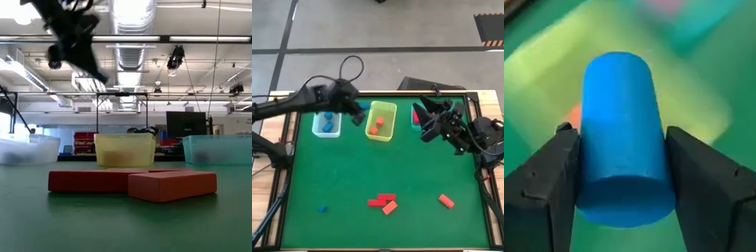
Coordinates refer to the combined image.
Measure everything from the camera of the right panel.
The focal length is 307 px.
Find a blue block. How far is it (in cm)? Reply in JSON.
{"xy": [618, 137], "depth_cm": 9.2}
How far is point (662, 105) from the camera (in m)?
0.32
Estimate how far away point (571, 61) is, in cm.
37.2
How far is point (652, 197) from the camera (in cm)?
8.9
